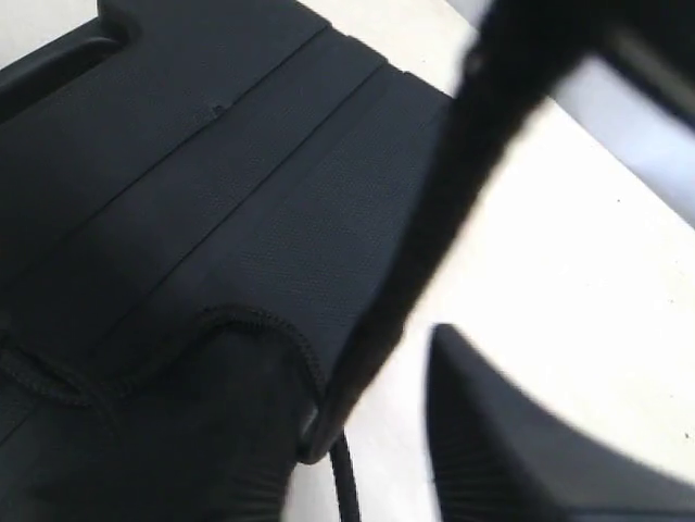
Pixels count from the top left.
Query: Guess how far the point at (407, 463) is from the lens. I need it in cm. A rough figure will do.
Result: Roughly 24 cm.
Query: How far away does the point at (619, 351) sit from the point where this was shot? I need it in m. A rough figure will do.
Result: Roughly 0.30 m.
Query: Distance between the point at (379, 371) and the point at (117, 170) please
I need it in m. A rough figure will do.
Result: Roughly 0.15 m.
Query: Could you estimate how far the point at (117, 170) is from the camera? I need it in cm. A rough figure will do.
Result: Roughly 21 cm.
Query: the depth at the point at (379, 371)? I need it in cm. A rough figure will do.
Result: Roughly 26 cm.
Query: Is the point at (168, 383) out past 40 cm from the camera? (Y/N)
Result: N.
